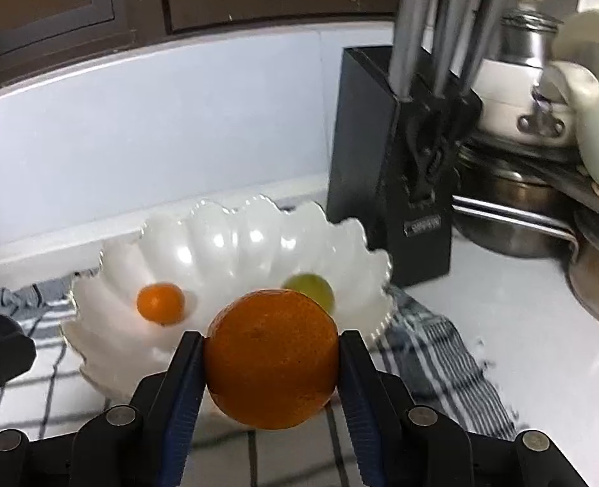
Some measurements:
<question>So how far away from us is the spot at pixel [290, 338] in this picture in mm?</question>
<answer>About 110 millimetres</answer>
<question>From where this photo was taken, how far away is the spot at pixel [506, 308] in mm?</question>
<answer>About 361 millimetres</answer>
<question>I need the actual distance from the spot at pixel [446, 49] to the spot at pixel [417, 15], not the on-screen one. [mm]</question>
<answer>About 41 millimetres</answer>
<question>Compared with the spot at pixel [167, 0], is the spot at pixel [564, 76] closer to the camera? (Y/N)</question>
<answer>Y</answer>
<question>How far does the camera sit from the spot at pixel [417, 15] in mm?</question>
<answer>About 233 millimetres</answer>
<question>Quick check: how far is the spot at pixel [290, 338] from the spot at pixel [167, 0] in mm?</question>
<answer>About 478 millimetres</answer>
